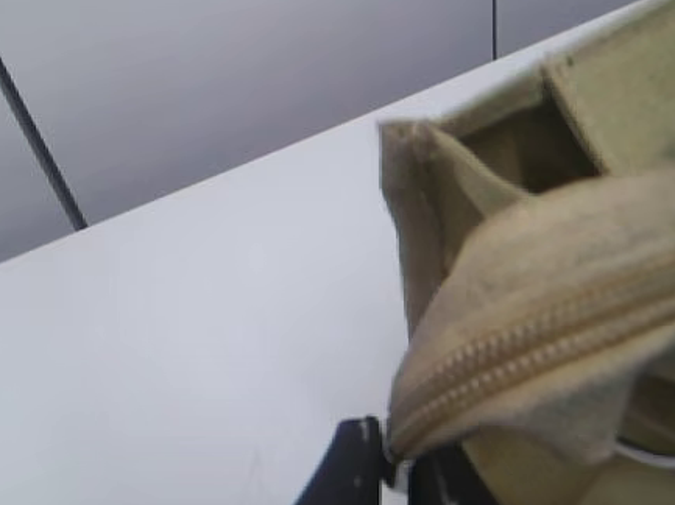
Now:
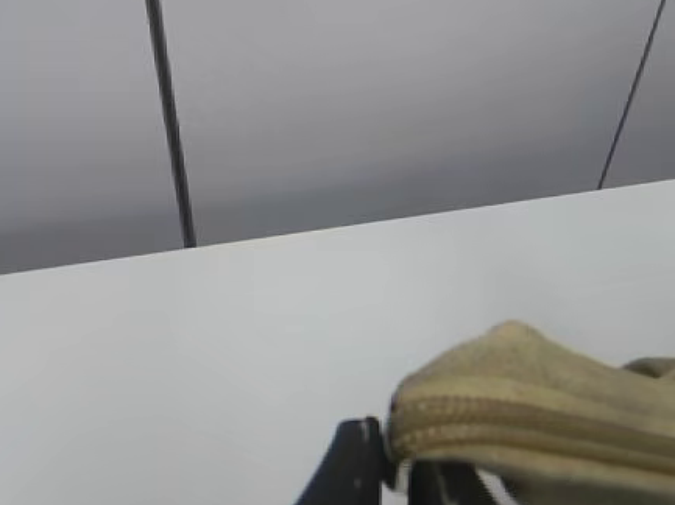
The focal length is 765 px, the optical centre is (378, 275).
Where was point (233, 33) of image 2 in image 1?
[68, 15]
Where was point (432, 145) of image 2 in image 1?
[320, 85]
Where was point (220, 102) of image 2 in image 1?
[81, 93]
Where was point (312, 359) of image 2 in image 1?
[237, 310]
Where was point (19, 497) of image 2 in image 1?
out of view
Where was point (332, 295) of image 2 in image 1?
[245, 246]
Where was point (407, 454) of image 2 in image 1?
on the gripper
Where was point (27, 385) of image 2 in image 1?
out of view
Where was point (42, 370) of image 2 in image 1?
out of view
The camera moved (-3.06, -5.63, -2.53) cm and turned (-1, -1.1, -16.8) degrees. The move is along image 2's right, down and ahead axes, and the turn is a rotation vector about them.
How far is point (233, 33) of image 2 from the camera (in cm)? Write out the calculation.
Match in image 1: (68, 15)
Lens distortion: small
Without the rotation = (68, 15) rotated by (1, 1.1, 16.8) degrees = (173, -75)
Shift in y = -75 - 33 = -108 px
Pixels from centre = -75 - 275 = -350 px
Depth = (focal length * move down - pixels from centre * move ahead) / shift = (765 * (-5.63) - (-350) * (-2.53)) / (-108) = (-4306.95 - 885.5) / (-108) = -5192.45 / (-108) = 48.1 cm
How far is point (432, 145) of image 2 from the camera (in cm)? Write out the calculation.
Match in image 1: (320, 85)
Lens distortion: small
Without the rotation = (320, 85) rotated by (1, 1.1, 16.8) degrees = (394, 64)
Shift in y = 64 - 145 = -81 px
Pixels from centre = 64 - 275 = -211 px
Depth = (focal length * move down - pixels from centre * move ahead) / shift = (765 * (-5.63) - (-211) * (-2.53)) / (-81) = (-4306.95 - 533.83) / (-81) = -4840.78 / (-81) = 59.8 cm
